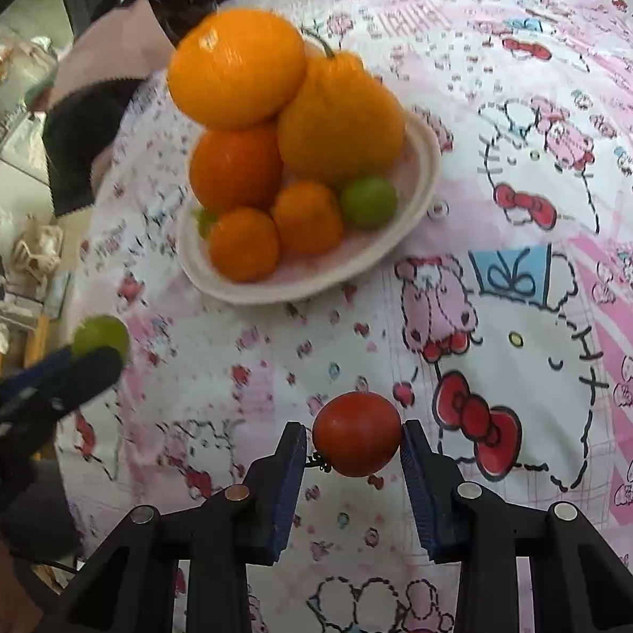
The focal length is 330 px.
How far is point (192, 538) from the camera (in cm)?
5.9
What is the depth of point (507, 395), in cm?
14.9
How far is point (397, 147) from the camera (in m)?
0.17
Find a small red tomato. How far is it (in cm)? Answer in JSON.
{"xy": [357, 434], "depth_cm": 11.0}
